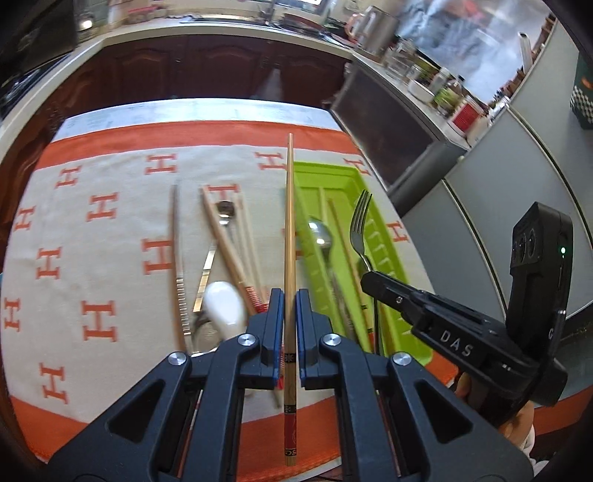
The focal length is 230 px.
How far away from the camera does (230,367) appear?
63mm

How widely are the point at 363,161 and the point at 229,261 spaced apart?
33.9 centimetres

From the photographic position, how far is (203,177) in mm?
294

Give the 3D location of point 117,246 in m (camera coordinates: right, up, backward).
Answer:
(-0.200, -0.016, -0.208)

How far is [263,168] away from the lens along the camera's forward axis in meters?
0.34

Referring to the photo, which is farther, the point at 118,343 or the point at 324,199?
the point at 324,199

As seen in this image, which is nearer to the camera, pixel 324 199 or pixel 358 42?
pixel 324 199

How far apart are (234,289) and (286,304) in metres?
0.13

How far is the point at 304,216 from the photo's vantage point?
256 millimetres

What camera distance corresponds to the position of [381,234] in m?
0.29

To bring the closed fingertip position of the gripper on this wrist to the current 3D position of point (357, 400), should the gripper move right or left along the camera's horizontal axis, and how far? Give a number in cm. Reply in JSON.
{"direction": "right", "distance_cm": 1.9}

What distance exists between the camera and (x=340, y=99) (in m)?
0.94

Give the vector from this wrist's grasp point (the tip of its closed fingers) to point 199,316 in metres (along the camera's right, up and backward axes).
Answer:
(-0.090, -0.048, -0.072)

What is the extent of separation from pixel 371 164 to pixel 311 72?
507 millimetres

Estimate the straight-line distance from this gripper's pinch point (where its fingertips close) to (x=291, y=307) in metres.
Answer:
0.02

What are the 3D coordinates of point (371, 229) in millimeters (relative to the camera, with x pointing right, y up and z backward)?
(114, 5, -308)

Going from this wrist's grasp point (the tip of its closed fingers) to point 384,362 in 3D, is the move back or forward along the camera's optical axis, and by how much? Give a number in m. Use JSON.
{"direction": "back", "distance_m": 0.063}

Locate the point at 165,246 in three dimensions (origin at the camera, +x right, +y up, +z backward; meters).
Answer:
(-0.141, -0.015, -0.229)

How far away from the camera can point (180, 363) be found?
6.2 cm

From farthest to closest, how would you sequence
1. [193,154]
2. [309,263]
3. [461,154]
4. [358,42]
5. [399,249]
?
[358,42]
[461,154]
[399,249]
[193,154]
[309,263]

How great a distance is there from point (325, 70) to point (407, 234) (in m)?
0.89

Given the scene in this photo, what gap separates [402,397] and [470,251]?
661 millimetres

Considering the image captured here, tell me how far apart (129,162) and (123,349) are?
10.08 inches

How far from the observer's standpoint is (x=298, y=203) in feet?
0.89

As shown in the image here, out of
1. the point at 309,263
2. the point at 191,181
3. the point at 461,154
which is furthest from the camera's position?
the point at 461,154

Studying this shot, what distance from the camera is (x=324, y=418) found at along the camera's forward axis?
0.18m

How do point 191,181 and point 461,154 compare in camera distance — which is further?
point 461,154
